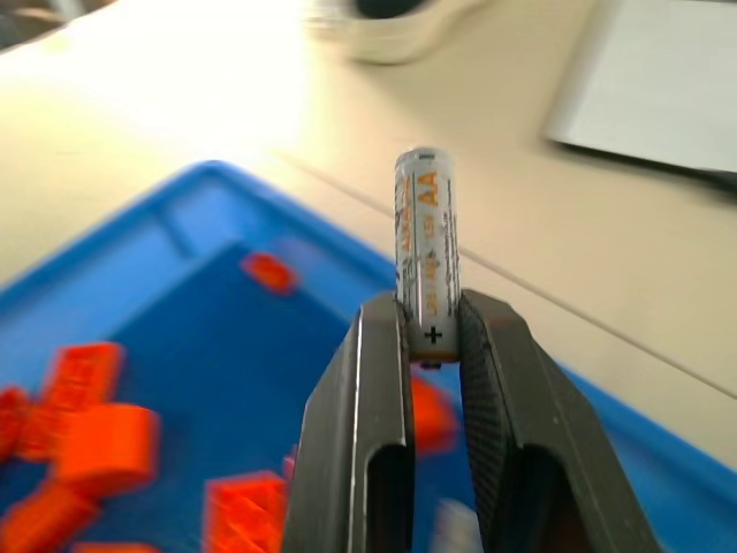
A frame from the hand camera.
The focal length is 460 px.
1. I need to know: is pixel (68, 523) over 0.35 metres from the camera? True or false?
false
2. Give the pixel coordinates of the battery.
(425, 248)
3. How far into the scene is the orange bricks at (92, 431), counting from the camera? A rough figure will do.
0.19 metres
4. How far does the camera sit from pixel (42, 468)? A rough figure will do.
0.21 metres
